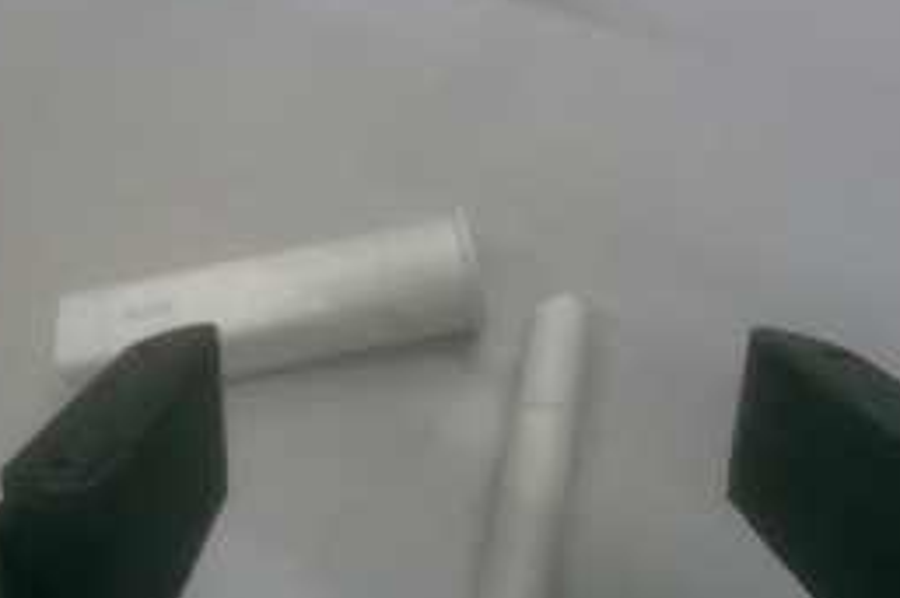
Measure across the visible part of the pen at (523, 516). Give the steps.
Actual size ≈ 1.3 cm
Edges: (494, 512), (563, 523)
Size in pixels = sqrt((563 - 494)^2 + (523 - 512)^2) = 70 px
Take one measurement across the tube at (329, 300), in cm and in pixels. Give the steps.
Actual size ≈ 8.8 cm
Edges: (54, 357), (479, 270)
Size in pixels = sqrt((479 - 54)^2 + (357 - 270)^2) = 434 px
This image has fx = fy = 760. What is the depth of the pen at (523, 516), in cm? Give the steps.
Depth = focal length * actual size / size in pixels = 760 * 1.3 / 70 = 14.1 cm
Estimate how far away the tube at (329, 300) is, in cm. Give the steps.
Depth = focal length * actual size / size in pixels = 760 * 8.8 / 434 = 15.4 cm
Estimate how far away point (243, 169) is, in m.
0.20
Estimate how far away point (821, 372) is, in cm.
8.3
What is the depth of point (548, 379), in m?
0.16
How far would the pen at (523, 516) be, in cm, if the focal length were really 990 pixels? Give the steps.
Depth = focal length * actual size / size in pixels = 990 * 1.3 / 70 = 18.4 cm
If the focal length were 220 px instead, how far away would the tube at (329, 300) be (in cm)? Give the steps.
Depth = focal length * actual size / size in pixels = 220 * 8.8 / 434 = 4.5 cm
